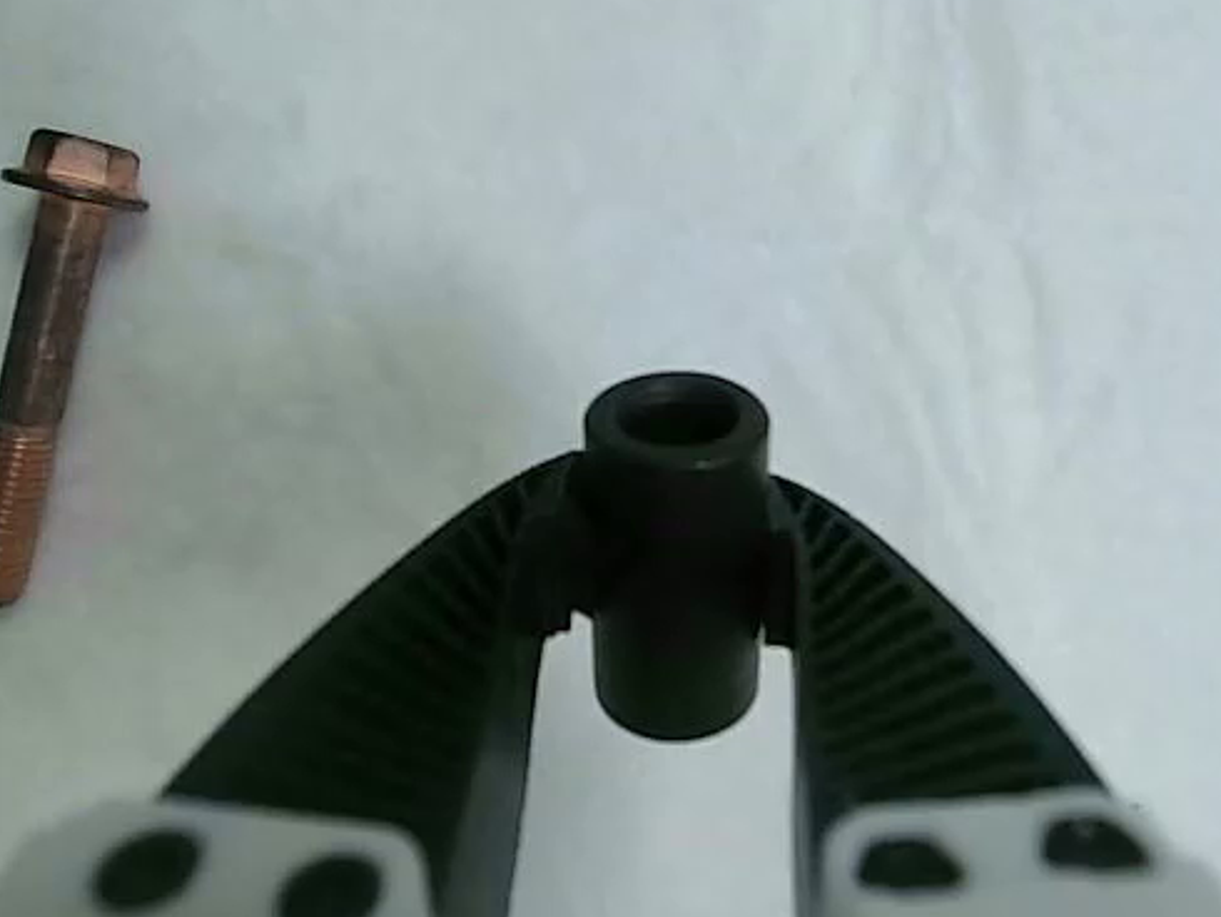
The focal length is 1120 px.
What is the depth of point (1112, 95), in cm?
18.3
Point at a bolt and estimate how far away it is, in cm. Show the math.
Pixel: (48, 365)
Edges: (29, 580), (80, 137)
Span in pixels = sqrt((80 - 29)^2 + (580 - 137)^2) = 446 px
Real span: about 7.1 cm
Distance = focal length * real span / span in pixels = 1120 * 7.1 / 446 = 17.8 cm
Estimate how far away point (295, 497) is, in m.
0.182
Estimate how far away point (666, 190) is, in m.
0.183
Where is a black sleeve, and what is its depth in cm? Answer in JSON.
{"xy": [676, 551], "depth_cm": 12.2}
